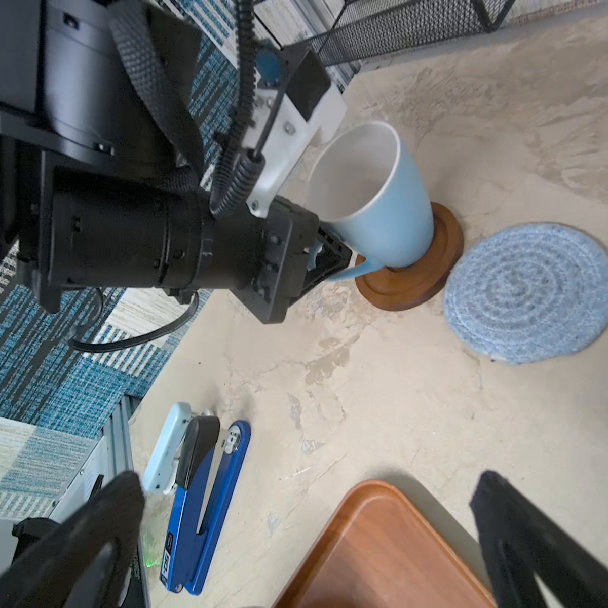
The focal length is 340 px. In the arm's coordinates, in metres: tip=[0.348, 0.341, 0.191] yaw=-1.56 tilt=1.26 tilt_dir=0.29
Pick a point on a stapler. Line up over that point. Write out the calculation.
Stapler: pixel (206, 505)
Where the gripper would land: (498, 549)
Gap right in the picture ≈ -0.261 m
Gap up in the picture ≈ 0.051 m
Picture right, in the arm's axes = (cos(yaw), sin(yaw)) = (cos(-1.56), sin(-1.56)) = (0.011, -1.000)
Picture up, in the arm's axes = (-sin(yaw), cos(yaw)) = (1.000, 0.011)
Move = gap right × picture right + gap up × picture up = -0.261 × (0.011, -1.000) + 0.051 × (1.000, 0.011) = (0.048, 0.262) m
Goal = tip + move = (0.348, 0.341) + (0.048, 0.262) = (0.396, 0.603) m
Length of the move = √(0.048² + 0.262²) = 0.266 m
Already lined up (within 0.02 m)? 0.266 ≥ 0.02, so no
